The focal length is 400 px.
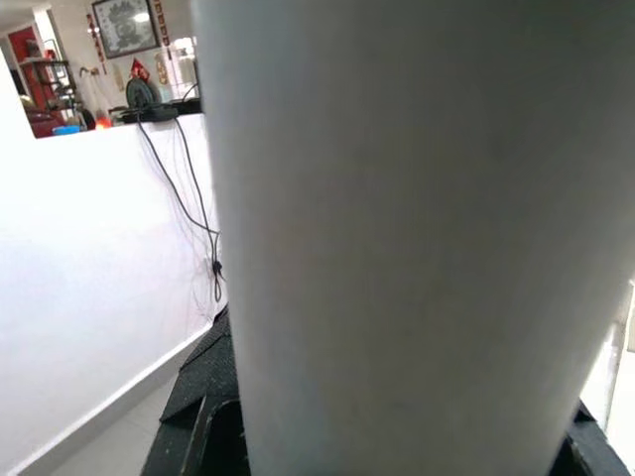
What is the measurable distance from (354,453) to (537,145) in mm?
47

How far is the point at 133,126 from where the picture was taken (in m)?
1.126

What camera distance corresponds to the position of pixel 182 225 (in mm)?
1313

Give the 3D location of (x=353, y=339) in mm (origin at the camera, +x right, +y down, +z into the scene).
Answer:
(4, 13, 50)

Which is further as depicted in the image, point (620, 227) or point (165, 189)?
point (165, 189)

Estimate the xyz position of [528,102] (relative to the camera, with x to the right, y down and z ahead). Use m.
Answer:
(0.020, -0.013, 0.039)

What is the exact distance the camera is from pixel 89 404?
3.668 ft

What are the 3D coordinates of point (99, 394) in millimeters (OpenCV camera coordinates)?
(-641, 467, 1140)

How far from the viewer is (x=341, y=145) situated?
0.042 m

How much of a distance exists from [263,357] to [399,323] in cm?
2.1

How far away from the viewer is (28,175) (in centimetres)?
92.4

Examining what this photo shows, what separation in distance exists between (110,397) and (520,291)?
4.535 ft

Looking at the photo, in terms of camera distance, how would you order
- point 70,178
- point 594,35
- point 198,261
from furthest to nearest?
point 198,261
point 70,178
point 594,35

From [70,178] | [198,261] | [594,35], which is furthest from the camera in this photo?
[198,261]

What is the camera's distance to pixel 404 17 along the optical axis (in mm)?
37

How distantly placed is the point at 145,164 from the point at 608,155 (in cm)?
127.4

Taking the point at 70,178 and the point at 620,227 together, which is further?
the point at 70,178

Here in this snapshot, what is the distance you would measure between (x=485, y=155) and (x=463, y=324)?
0.066 ft

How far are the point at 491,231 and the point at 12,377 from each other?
123.3cm

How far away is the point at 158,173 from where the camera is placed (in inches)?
47.67

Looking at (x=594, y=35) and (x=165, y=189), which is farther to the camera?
(x=165, y=189)

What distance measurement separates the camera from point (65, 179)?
99.6cm

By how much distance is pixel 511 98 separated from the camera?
38 mm
